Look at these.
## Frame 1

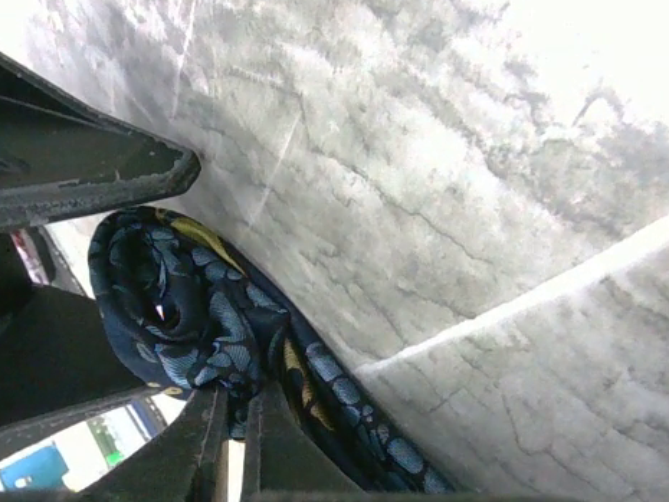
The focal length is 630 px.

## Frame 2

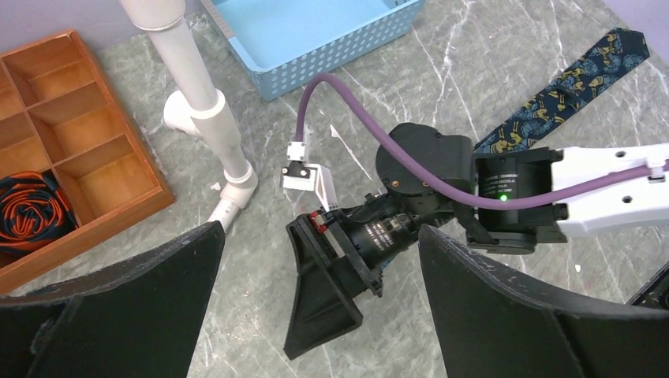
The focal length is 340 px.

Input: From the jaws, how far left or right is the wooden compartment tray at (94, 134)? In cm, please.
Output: Left 31.0 centimeters
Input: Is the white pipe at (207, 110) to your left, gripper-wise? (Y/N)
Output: Y
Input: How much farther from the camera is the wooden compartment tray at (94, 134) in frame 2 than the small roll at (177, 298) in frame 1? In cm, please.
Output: 29.7 centimeters
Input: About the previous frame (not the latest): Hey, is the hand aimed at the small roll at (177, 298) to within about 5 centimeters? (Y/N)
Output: Y
